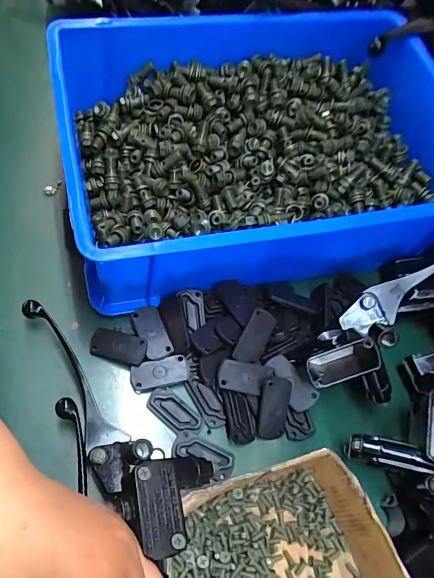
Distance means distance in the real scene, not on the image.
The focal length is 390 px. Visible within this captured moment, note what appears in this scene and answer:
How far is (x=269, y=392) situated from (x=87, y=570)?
0.618 feet

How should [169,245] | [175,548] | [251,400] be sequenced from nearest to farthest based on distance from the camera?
[175,548] < [169,245] < [251,400]

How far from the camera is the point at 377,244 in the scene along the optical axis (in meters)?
0.366

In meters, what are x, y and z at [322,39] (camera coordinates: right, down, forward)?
(0.095, -0.232, 0.440)

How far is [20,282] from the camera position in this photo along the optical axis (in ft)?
1.164

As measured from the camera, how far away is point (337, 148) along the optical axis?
42.1cm

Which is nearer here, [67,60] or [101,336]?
[101,336]

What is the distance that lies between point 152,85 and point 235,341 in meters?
0.269

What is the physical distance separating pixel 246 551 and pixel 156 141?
35.8cm

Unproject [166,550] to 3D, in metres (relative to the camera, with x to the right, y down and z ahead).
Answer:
(-0.027, 0.146, 0.194)

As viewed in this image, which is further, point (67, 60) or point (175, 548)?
point (67, 60)

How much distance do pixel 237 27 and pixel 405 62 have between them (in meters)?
0.162

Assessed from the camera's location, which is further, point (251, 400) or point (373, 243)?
point (373, 243)

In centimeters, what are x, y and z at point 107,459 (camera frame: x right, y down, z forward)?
(-7.6, 11.9, 24.6)

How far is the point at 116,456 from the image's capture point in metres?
0.248

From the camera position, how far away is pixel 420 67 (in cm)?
43.5

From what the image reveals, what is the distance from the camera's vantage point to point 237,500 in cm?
27.1

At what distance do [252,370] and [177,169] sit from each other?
19.9 cm

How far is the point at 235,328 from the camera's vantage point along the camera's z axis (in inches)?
13.22

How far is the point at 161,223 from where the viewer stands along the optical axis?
350mm

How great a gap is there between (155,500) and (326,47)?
1.461ft

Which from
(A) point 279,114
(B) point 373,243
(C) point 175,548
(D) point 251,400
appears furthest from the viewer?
(A) point 279,114

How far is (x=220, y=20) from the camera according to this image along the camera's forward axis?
0.413 meters
